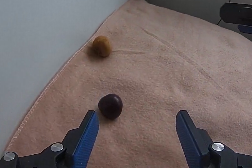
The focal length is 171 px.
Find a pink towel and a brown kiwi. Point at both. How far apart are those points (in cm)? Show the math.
Pink towel: pixel (169, 79), depth ≈ 22.5 cm
Brown kiwi: pixel (101, 46), depth ≈ 22.6 cm
Difference in the image plane ≈ 10.1 cm
Depth difference = 22.6 - 22.5 = 0.1 cm
Total distance = sqrt(difference in the image plane^2 + depth difference^2) = sqrt(10.1^2 + 0.1^2) = 10.1 cm
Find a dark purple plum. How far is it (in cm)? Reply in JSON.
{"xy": [110, 106], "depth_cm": 16.2}
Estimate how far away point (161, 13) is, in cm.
37.2
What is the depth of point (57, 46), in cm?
17.0
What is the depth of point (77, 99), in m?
0.175
